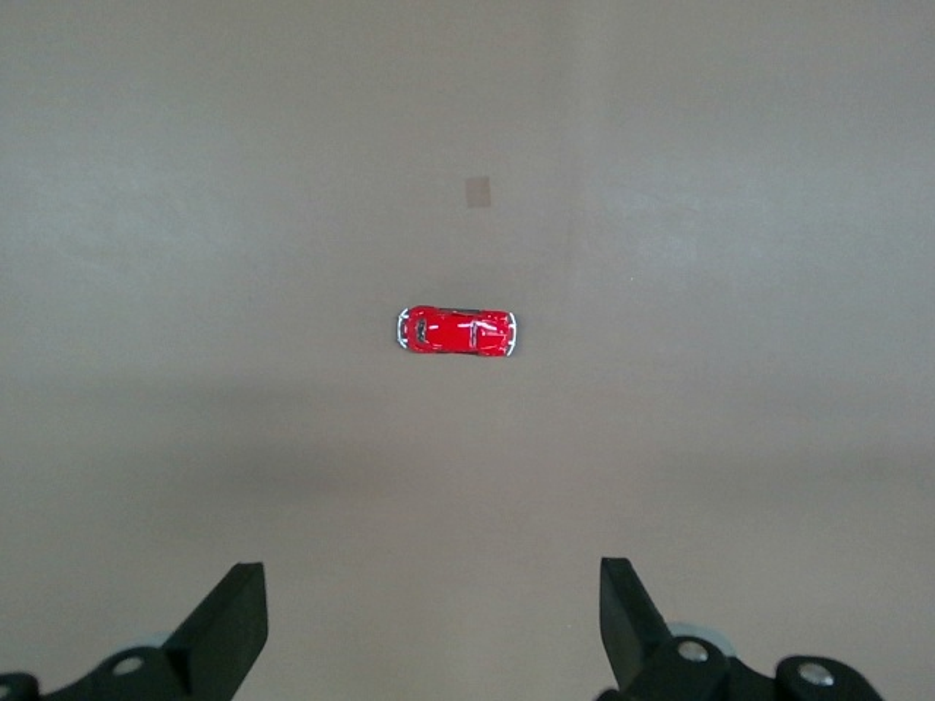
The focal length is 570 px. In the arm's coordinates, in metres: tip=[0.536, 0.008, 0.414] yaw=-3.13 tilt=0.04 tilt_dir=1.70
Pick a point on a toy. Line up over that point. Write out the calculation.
Toy: at (456, 332)
Where the gripper would land: (460, 364)
Error right in the image ≈ -0.003 m
Error up in the image ≈ 0.035 m
Image right, in the arm's axes = (cos(yaw), sin(yaw)) = (cos(-3.13), sin(-3.13)) = (-1.000, -0.012)
Image up, in the arm's axes = (-sin(yaw), cos(yaw)) = (0.012, -1.000)
Move = error right · image right + error up · image up = -0.003 · (-1.000, -0.012) + 0.035 · (0.012, -1.000) = (0.003, -0.035) m
Goal = tip + move = (0.536, 0.008) + (0.003, -0.035) = (0.539, -0.027) m
Length of the move = √(0.003² + (-0.035)²) = 0.035 m
Lined up to begin with (within 0.02 m)? 0.035 ≥ 0.02, so no
